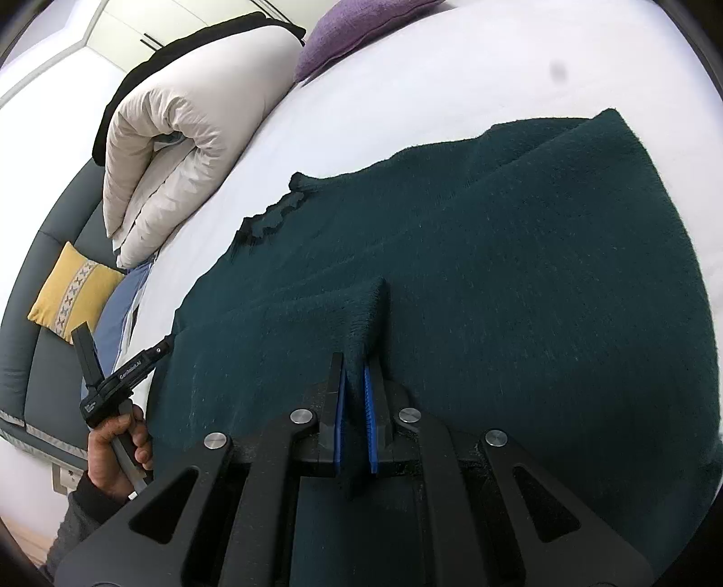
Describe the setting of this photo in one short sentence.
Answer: It is a room with a white-sheeted bed and a dark grey padded seat to the left.
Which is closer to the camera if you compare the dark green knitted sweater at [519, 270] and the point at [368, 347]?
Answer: The dark green knitted sweater at [519, 270] is in front.
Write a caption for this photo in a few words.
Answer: Gripper pinching dark green fabric
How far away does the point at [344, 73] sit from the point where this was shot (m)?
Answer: Its depth is about 0.393 metres.
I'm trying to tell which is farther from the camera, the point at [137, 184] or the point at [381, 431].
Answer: the point at [137, 184]
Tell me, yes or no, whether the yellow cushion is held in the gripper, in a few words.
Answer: No, it isn't.
